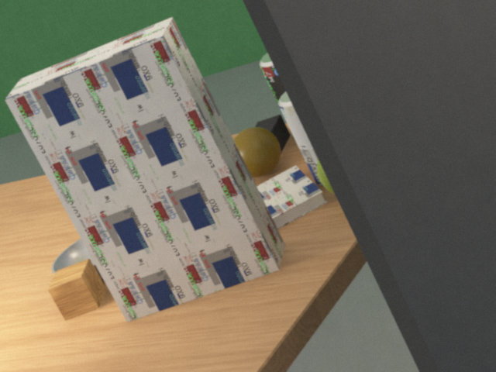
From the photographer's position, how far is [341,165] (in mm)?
1286

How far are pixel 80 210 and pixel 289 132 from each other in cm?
46.6

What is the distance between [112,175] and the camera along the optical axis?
1.715 metres

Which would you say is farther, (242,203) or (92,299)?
(92,299)

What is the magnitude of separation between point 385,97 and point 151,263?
1.621ft

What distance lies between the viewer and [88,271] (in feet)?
6.179

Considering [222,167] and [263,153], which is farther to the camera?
[263,153]

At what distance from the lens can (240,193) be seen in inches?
67.00

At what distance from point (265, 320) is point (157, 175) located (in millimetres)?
208

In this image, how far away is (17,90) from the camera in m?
1.705

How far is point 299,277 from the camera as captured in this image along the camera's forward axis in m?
1.698

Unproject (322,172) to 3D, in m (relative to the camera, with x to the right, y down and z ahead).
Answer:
(0.089, -0.016, 1.817)

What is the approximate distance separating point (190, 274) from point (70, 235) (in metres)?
0.444

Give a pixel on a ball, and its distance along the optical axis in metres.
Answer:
[258,150], 1.988 metres

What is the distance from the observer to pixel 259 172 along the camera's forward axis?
2.002m

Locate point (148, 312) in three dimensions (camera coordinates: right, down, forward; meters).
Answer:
(-0.117, 0.149, 1.786)

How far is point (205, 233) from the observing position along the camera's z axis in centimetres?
173.0

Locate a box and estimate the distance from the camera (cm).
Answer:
(148, 171), 170.7 cm

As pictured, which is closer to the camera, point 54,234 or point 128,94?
point 128,94
